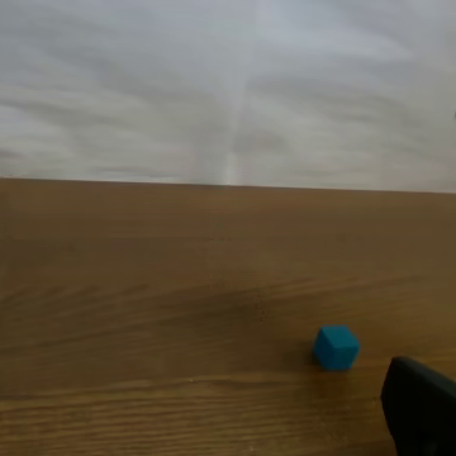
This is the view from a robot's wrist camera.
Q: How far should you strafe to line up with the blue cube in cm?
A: right: 12.2
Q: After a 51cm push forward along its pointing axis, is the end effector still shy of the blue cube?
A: no
